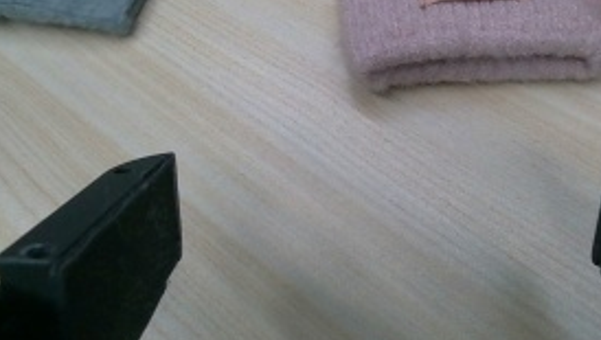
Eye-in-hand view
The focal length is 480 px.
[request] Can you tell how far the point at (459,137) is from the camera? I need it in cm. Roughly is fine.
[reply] 13 cm
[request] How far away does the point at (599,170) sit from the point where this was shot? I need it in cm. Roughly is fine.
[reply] 12 cm
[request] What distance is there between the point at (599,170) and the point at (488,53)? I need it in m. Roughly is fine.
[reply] 0.04 m
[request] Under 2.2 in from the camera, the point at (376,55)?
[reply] No
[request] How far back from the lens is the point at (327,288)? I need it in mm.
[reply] 122 mm
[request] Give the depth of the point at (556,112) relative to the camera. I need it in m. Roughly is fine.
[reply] 0.13 m
